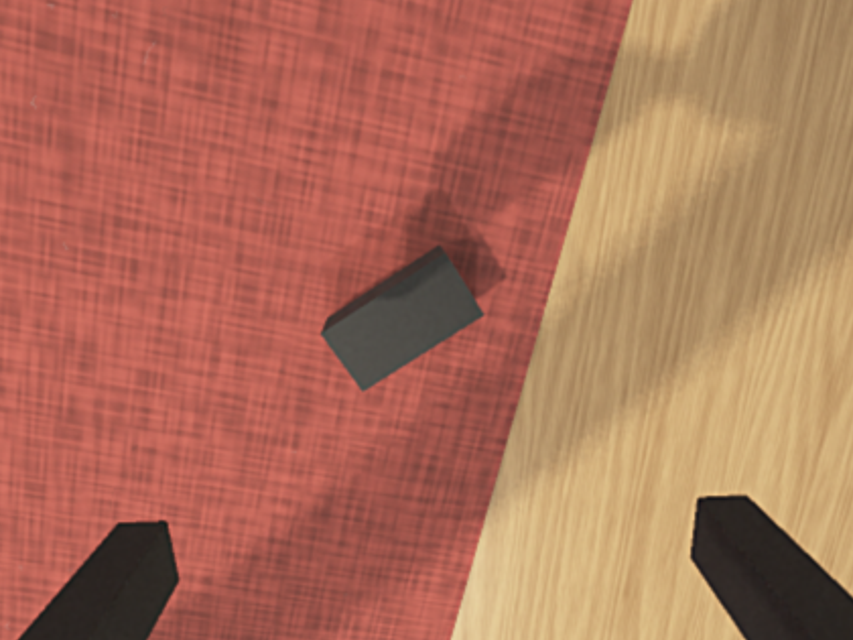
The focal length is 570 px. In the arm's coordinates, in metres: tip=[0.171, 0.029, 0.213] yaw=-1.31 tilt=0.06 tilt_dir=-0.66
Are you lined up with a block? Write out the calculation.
Block: pixel (401, 320)
Spot straight below the gripper: (409, 352)
Offset right in the image: about -0.003 m
Offset up in the image: about 0.019 m
Image right, in the arm's axes = (cos(yaw), sin(yaw)) = (cos(-1.31), sin(-1.31)) = (0.258, -0.966)
Image up, in the arm's axes = (-sin(yaw), cos(yaw)) = (0.966, 0.258)
Move = offset right * image right + offset up * image up = -0.003 * (0.258, -0.966) + 0.019 * (0.966, 0.258) = (0.018, 0.008) m
Target = tip + move = (0.171, 0.029) + (0.018, 0.008) = (0.189, 0.037) m
Length of the move = sqrt(0.018^2 + 0.008^2) = 0.01970 m
Lined up (within 0.02 m)? 0.01970 < 0.02, so yes
